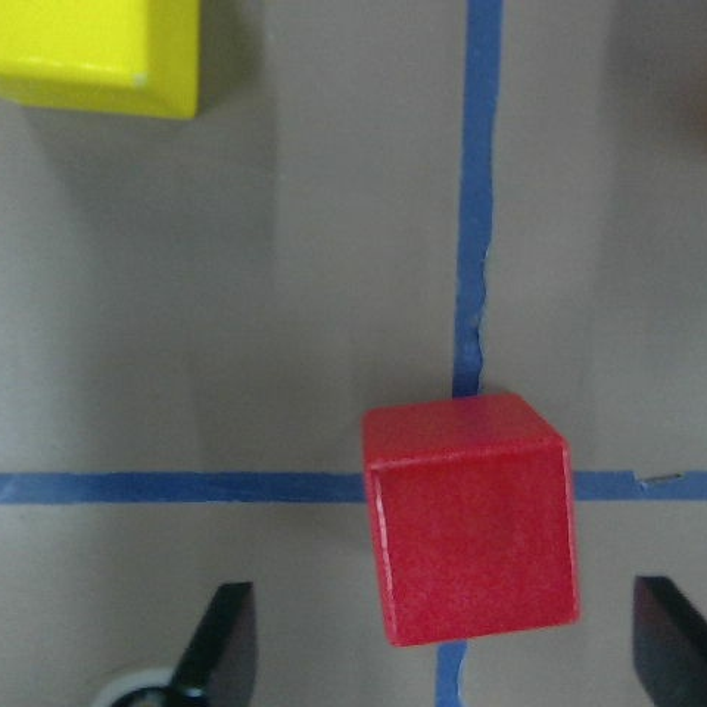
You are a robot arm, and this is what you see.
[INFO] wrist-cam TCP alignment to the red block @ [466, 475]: Right by 0.6 centimeters, then up by 2.9 centimeters
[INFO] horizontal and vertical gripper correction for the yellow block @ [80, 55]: Left by 7.5 centimeters, then up by 12.0 centimeters
